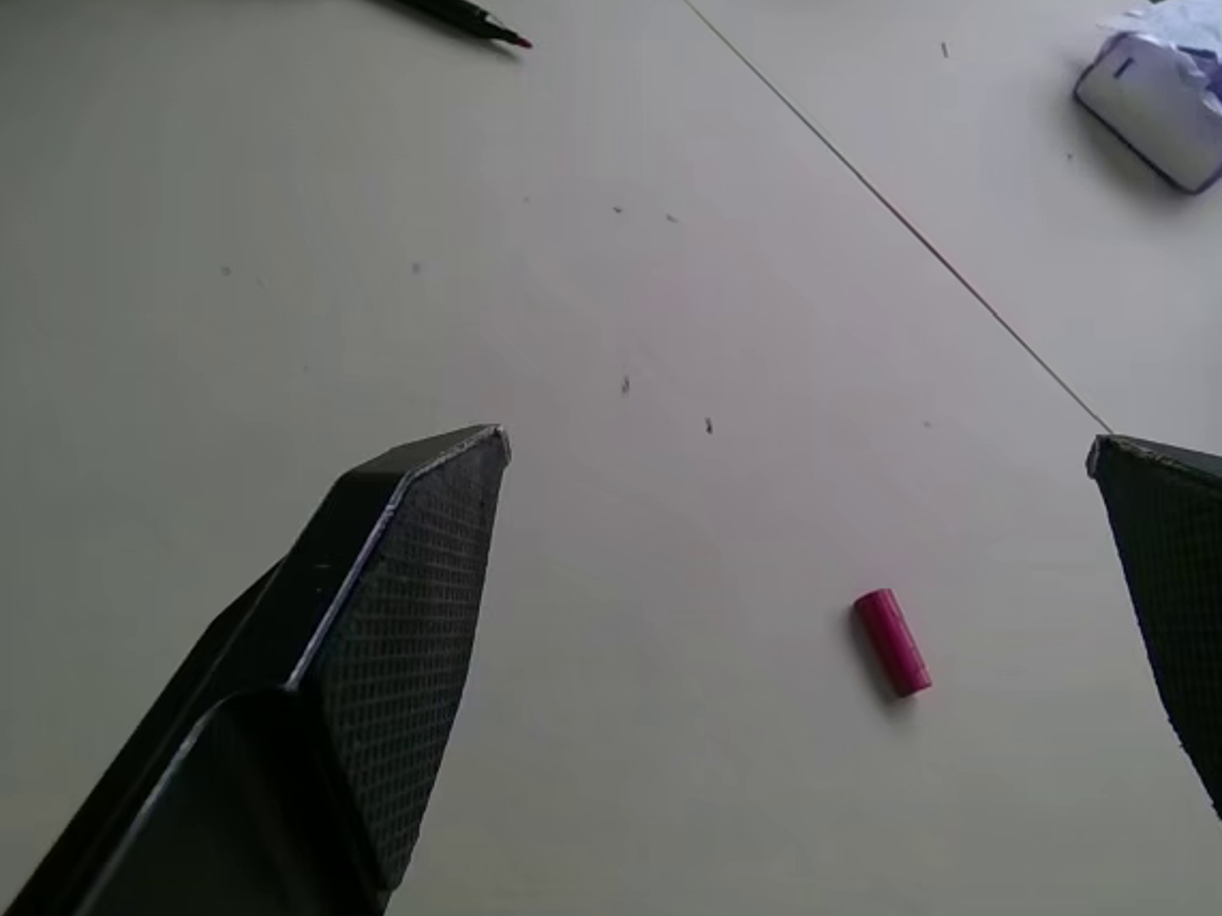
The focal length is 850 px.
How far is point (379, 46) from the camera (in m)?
0.33
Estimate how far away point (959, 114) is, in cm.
45.0
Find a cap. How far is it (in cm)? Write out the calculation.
Position in the image: (889, 640)
Edges: (869, 594), (916, 693)
Size in pixels = √((916 - 869)² + (693 - 594)²) = 110 px
Physical size ≈ 3.2 cm
Depth = focal length · physical size / size in pixels = 850 · 3.2 / 110 = 24.7 cm
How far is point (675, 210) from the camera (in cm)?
35.0
